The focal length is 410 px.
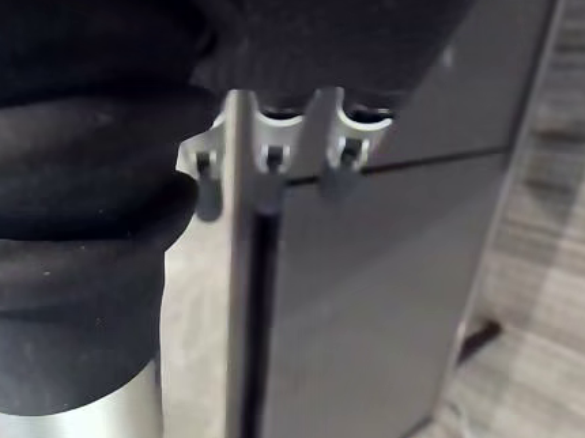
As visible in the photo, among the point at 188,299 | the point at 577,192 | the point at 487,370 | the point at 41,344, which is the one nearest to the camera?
the point at 41,344

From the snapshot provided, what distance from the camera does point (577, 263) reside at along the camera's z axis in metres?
0.68

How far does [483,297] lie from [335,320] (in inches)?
19.30

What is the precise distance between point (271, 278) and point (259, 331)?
0.05 m

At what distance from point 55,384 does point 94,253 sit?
4.0cm

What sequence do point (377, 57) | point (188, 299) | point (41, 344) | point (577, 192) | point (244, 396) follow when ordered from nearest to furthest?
point (41, 344), point (377, 57), point (188, 299), point (244, 396), point (577, 192)

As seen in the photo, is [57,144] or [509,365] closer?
[57,144]

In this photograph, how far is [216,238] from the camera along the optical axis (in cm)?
27.1

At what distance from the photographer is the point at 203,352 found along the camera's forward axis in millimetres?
296

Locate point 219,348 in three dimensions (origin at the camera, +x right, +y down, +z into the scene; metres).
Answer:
(-0.056, 0.099, 0.307)

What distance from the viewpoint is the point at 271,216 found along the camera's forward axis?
301 millimetres

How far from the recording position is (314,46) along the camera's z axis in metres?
0.10

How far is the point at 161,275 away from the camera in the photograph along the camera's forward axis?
10.1 centimetres

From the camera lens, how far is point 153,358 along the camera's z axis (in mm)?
113

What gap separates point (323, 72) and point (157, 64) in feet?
0.17

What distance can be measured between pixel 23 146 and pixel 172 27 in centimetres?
3.2

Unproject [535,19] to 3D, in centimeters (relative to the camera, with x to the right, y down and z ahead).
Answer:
(27.0, -22.4, 51.4)

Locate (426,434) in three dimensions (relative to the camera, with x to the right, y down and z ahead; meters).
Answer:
(0.291, 0.475, 0.939)

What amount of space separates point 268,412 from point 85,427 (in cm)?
30.7

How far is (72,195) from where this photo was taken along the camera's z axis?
0.07m

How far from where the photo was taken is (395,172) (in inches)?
15.69

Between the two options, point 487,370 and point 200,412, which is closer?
point 200,412

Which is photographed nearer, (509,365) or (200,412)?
(200,412)
